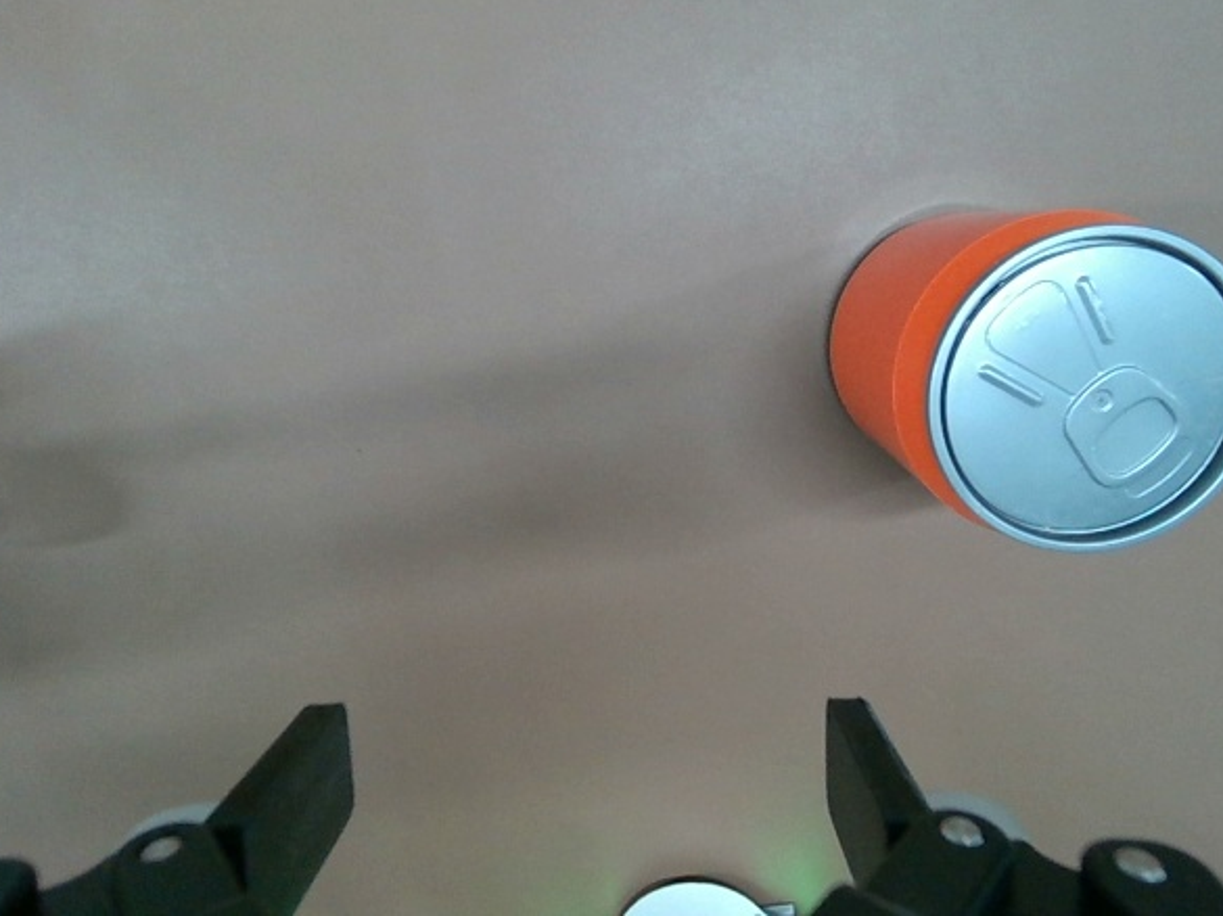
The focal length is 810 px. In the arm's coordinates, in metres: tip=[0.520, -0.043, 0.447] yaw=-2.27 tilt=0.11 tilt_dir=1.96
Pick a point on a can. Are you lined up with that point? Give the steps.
Can: at (1063, 367)
Where the gripper would land: (654, 366)
Gap right in the picture ≈ 0.206 m
Gap up in the picture ≈ 0.030 m
Picture right, in the arm's axes = (cos(yaw), sin(yaw)) = (cos(-2.27), sin(-2.27)) = (-0.644, -0.765)
Picture up, in the arm's axes = (-sin(yaw), cos(yaw)) = (0.765, -0.644)
Move = gap right * picture right + gap up * picture up = 0.206 * (-0.644, -0.765) + 0.030 * (0.765, -0.644) = (-0.110, -0.177) m
Goal = tip + move = (0.520, -0.043) + (-0.110, -0.177) = (0.410, -0.220) m
Distance to move = sqrt((-0.110)^2 + (-0.177)^2) = 0.208 m
Lined up (within 0.02 m)? 0.208 >= 0.02, so no
